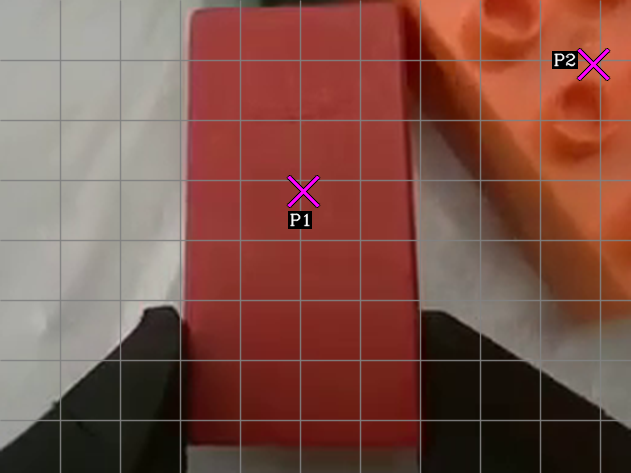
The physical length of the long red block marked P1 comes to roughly 59 mm.
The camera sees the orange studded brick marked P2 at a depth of 102 mm.
